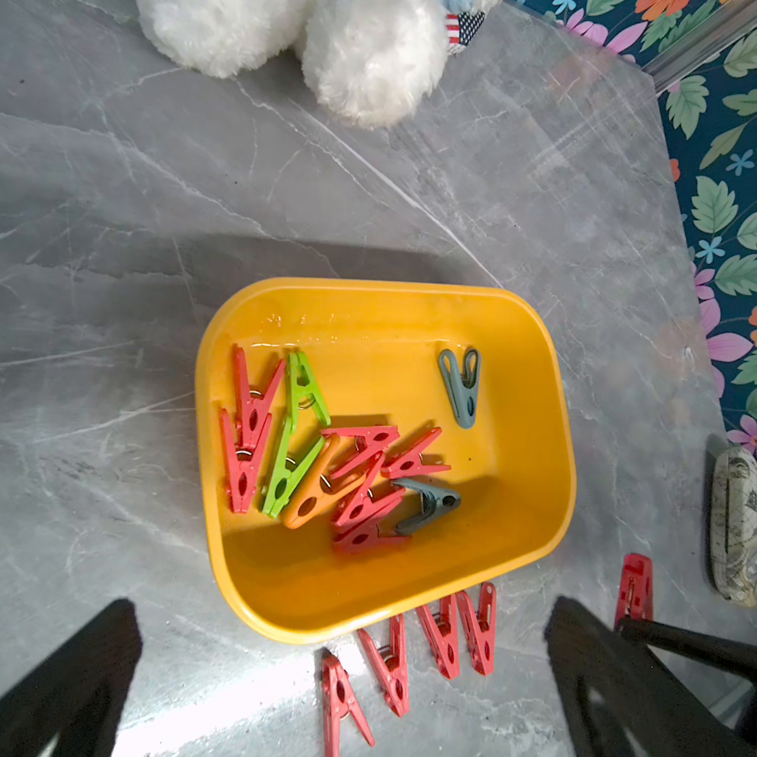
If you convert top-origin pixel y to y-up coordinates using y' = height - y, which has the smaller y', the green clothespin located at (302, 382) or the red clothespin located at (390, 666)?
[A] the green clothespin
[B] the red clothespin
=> [B]
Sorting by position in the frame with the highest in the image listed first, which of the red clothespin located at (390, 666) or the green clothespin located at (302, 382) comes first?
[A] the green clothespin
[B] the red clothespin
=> [A]
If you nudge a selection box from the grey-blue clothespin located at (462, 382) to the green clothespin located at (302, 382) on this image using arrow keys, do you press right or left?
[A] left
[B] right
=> [A]
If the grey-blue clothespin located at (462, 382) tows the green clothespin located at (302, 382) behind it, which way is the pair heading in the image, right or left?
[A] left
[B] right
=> [B]
